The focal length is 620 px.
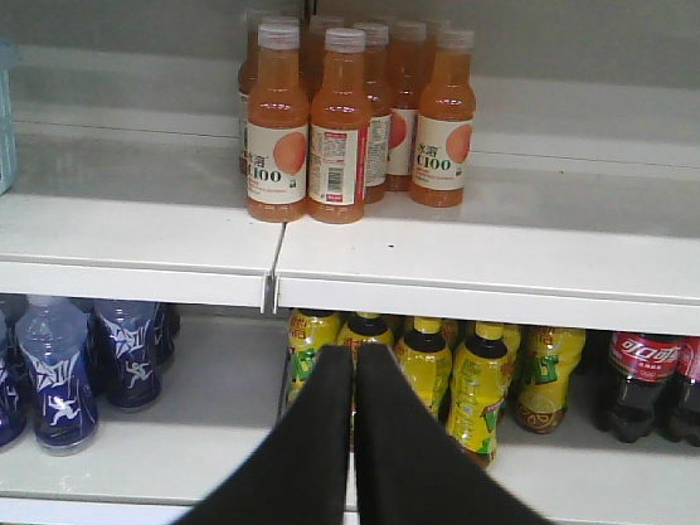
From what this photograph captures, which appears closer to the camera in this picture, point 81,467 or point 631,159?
point 81,467

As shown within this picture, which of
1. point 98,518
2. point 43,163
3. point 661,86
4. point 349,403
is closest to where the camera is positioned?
point 349,403

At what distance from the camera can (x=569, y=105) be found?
0.842 metres

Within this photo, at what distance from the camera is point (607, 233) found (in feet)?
2.296

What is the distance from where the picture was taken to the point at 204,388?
2.883 ft

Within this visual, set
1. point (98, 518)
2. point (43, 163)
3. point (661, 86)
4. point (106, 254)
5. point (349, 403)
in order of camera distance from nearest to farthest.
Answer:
1. point (349, 403)
2. point (106, 254)
3. point (98, 518)
4. point (43, 163)
5. point (661, 86)

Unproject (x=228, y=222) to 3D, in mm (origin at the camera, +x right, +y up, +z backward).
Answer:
(-129, 43, -661)

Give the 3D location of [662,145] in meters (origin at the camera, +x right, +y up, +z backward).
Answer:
(0.435, 0.163, -0.863)

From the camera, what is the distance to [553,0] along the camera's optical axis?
780 mm

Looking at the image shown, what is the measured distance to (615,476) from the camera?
2.583 ft

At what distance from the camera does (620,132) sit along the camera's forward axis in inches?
33.73

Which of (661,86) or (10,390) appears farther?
(661,86)

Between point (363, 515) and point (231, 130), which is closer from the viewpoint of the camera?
point (363, 515)

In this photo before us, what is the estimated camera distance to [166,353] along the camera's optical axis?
2.924 ft

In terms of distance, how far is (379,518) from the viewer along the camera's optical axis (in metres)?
0.071

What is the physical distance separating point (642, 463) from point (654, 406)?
0.243 feet

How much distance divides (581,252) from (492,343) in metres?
0.138

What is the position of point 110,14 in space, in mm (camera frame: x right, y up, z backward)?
(-309, 321, -796)

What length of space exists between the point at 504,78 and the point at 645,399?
1.492ft

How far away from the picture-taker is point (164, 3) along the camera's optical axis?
2.589 ft

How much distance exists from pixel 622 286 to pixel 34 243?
0.556 metres

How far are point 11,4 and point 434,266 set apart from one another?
0.642 metres

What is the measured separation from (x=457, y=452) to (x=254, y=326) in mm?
946
